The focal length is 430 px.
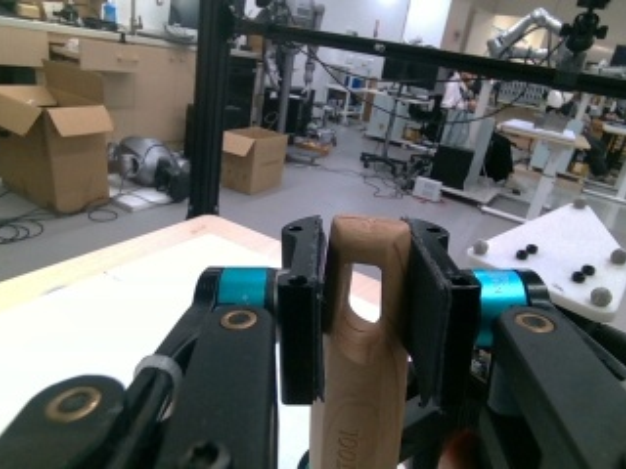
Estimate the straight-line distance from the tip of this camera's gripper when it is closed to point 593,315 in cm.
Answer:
8.3

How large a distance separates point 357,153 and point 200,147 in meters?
3.06

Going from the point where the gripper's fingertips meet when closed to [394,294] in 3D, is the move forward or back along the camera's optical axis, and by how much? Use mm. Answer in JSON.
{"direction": "back", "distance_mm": 19}

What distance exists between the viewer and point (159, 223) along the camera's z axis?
214.8 cm

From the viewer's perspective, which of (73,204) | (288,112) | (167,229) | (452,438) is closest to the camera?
(452,438)

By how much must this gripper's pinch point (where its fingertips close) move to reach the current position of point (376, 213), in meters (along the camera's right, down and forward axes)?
(0.410, -0.143, 2.692)

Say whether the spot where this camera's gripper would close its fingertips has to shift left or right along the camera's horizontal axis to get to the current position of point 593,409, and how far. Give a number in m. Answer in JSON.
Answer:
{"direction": "right", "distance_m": 0.024}

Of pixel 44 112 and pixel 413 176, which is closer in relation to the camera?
pixel 44 112

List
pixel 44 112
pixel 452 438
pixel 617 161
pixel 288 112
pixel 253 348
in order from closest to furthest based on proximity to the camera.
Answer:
pixel 253 348
pixel 452 438
pixel 44 112
pixel 288 112
pixel 617 161

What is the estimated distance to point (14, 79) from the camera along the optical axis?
2335 millimetres

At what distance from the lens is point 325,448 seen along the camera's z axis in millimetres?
104

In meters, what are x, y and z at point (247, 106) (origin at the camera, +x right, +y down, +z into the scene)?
(-0.574, -1.127, 3.744)

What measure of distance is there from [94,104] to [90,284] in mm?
1937

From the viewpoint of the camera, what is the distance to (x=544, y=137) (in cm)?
287.9

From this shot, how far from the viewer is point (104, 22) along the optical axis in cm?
276.2

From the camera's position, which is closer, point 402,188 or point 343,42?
point 343,42

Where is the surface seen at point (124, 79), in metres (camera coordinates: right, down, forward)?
(-1.166, -0.962, 2.635)

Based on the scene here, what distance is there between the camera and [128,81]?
2.67 metres

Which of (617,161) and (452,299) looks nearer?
(452,299)

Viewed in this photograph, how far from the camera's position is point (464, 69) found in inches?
39.41

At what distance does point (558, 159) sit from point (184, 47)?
9.139 feet

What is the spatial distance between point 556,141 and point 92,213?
2903 mm

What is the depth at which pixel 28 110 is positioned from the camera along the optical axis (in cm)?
190.4

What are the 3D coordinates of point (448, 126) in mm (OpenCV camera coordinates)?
(1122, -895, 3473)

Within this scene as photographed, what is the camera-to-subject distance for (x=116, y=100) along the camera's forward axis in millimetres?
2636

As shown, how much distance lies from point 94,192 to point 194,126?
1.08m

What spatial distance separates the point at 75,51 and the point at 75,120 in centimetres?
64.7
